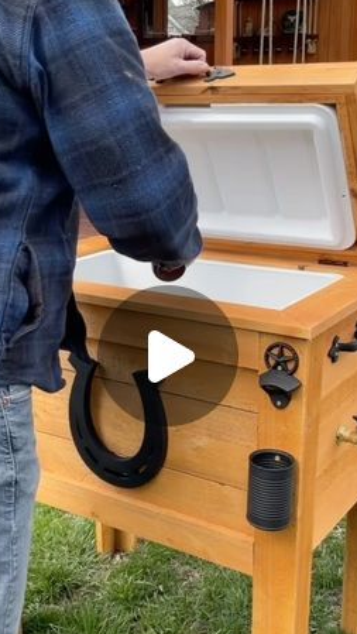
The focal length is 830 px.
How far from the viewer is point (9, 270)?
104 centimetres

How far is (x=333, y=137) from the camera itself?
1574 millimetres

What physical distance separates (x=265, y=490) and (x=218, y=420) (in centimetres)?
18

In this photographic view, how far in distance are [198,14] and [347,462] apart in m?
7.05

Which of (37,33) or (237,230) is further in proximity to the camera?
(237,230)

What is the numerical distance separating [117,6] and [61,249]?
311mm

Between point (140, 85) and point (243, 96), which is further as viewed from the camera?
point (243, 96)

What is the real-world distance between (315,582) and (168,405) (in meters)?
0.97

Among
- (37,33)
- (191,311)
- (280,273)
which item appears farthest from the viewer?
(280,273)

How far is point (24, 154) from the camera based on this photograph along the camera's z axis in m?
1.04

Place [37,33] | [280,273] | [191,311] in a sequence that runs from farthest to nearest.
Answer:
1. [280,273]
2. [191,311]
3. [37,33]

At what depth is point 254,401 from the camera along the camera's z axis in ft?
4.70

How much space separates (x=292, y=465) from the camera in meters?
1.37

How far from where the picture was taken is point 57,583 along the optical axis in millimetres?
2238

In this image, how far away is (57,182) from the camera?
1089 millimetres

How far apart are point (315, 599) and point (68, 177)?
1553 mm

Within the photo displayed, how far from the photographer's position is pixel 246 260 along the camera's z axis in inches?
75.6

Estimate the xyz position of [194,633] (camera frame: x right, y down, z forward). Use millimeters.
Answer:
(39, 793, 2052)

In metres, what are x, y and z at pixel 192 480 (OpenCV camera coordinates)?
(0.03, 0.31, 1.55)

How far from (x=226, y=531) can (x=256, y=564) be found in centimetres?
8

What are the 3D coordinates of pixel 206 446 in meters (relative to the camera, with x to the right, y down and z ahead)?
(0.05, 0.24, 1.52)

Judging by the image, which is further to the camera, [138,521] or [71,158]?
[138,521]

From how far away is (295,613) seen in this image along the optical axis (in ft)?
4.81
